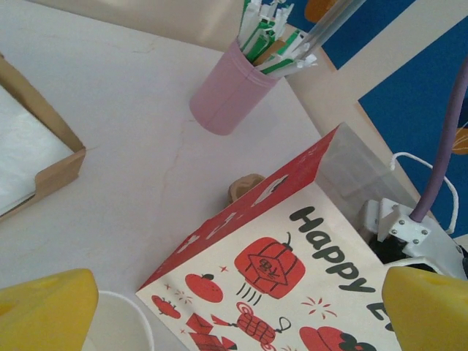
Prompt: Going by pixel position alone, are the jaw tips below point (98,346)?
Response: Nope.

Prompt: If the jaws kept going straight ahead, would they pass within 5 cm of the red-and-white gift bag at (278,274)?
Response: nope

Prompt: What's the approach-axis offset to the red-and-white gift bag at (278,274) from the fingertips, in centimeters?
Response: About 9 cm, forward only.

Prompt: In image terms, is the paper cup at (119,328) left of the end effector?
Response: yep

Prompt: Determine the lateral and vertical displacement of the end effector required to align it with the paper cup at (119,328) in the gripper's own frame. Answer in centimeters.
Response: Shift 9 cm left and 13 cm down.

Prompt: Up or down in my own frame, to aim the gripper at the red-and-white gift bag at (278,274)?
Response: You'd move down.

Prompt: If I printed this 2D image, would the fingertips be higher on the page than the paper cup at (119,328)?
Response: Yep.

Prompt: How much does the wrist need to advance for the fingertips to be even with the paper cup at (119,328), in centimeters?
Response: That'd be 7 cm.

